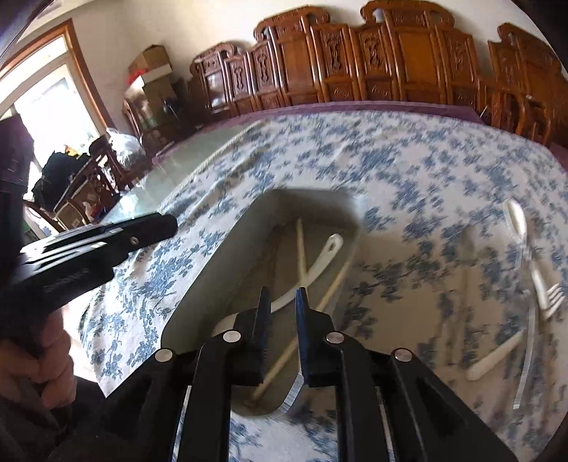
depth from camera for point column 195, row 115
1.68 metres
how far away is point column 160, row 103 from point column 195, row 115
0.35 metres
Which is nearer to the camera, would you say: point column 139, row 135 or point column 199, row 296?
point column 199, row 296
Is the separation between point column 424, row 298 and the camera under 0.072 metres? (Y/N)
N
Camera distance of point column 266, row 87?
1.25 metres
In this picture, how far from the camera is point column 160, row 103?
1.44 metres
If you stretched a string from point column 384, row 321 straight to point column 266, row 87, how long would it be?
1.51 metres
